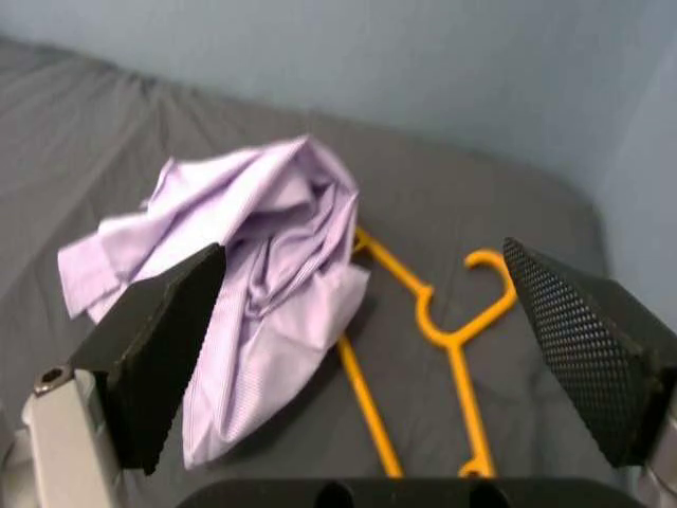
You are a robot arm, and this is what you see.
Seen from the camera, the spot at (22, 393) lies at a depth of 35.6 cm.
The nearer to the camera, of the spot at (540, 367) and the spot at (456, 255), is the spot at (540, 367).
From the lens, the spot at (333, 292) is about 32.7 cm away.
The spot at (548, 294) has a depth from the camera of 9.4 cm.
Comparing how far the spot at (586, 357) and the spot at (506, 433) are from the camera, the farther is the spot at (506, 433).
